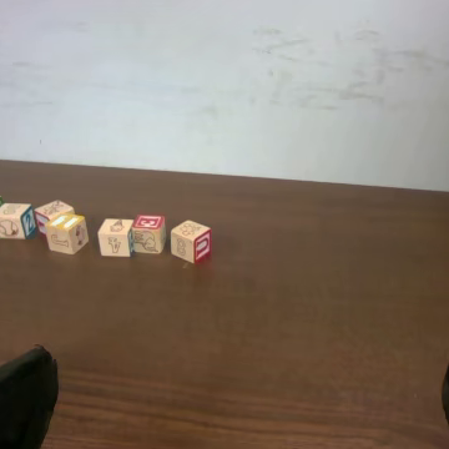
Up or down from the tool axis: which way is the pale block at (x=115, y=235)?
Down.

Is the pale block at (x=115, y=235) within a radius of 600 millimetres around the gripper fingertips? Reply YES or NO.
YES.

